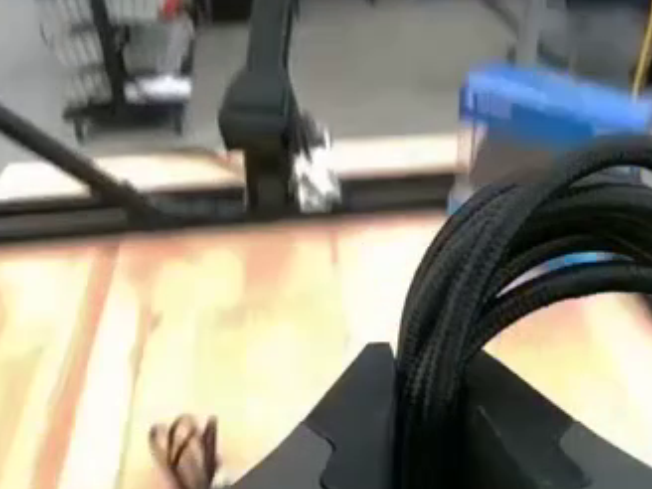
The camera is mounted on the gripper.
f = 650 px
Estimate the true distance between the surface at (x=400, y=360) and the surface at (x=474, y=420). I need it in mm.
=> 19 millimetres.
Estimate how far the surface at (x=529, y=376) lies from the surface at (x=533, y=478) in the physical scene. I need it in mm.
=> 528 millimetres.
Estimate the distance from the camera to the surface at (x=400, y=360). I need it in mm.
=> 93 millimetres.
